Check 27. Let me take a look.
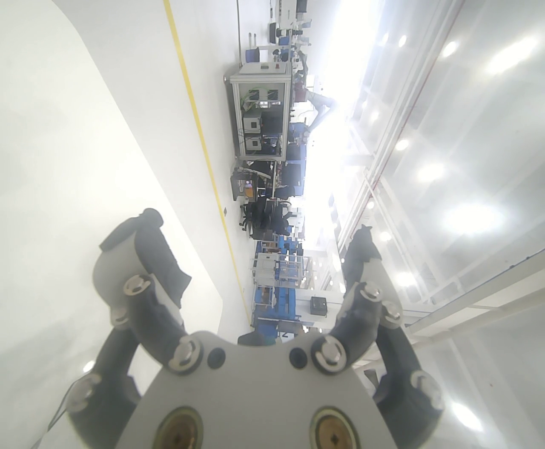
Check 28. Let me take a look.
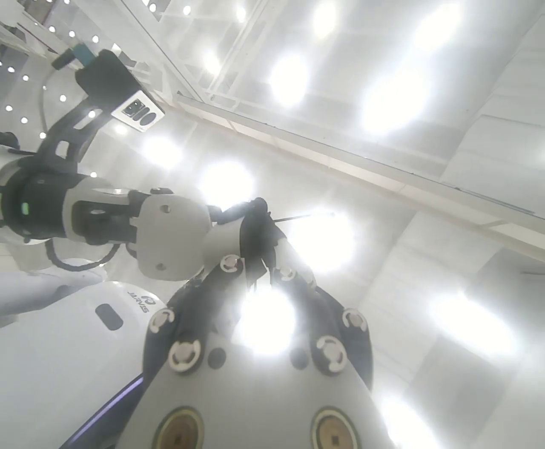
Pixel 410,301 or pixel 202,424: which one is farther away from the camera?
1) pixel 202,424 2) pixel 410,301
2
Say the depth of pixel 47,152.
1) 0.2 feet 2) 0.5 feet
2
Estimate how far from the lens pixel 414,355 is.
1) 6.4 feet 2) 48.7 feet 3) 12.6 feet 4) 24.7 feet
1
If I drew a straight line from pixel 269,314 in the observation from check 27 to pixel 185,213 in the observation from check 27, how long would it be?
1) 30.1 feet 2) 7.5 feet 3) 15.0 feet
3
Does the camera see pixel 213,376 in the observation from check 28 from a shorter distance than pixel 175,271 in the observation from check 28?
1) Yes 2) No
1
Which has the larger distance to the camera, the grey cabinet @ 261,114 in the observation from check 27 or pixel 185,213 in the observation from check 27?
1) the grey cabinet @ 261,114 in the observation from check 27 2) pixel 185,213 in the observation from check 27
1
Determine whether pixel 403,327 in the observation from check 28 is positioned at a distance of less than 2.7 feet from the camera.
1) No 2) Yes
1
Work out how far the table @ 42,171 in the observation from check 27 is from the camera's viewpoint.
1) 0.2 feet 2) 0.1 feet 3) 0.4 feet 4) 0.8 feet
4
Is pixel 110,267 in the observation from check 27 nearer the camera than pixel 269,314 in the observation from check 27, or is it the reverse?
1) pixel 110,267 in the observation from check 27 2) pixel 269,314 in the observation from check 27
1
